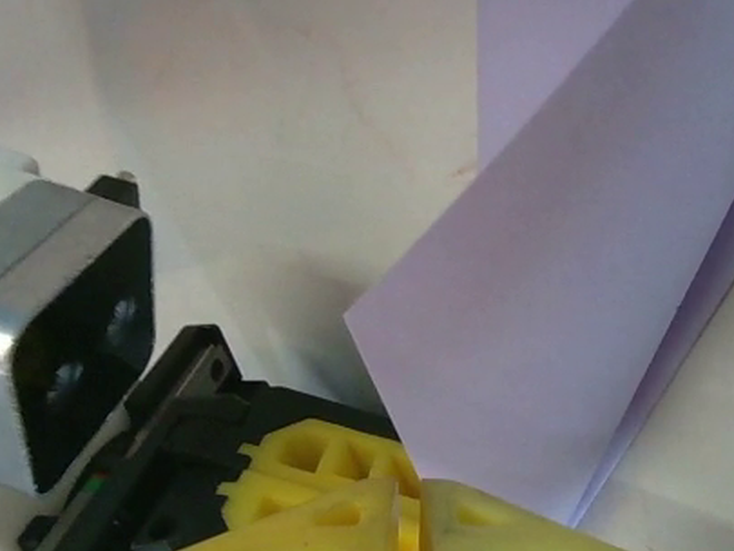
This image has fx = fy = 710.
the spot at pixel (368,484) range from camera (centimetres): 9
the spot at pixel (319,472) range from camera (centimetres): 16
the spot at pixel (122,84) range from camera (centimetres): 30
the spot at pixel (669,336) range from camera (centimetres): 12
the spot at pixel (687,535) range from camera (centimetres): 12
the spot at pixel (394,42) range from camera (centimetres): 15
distance the spot at pixel (394,42) to the spot at pixel (687,535) (centimetres): 11
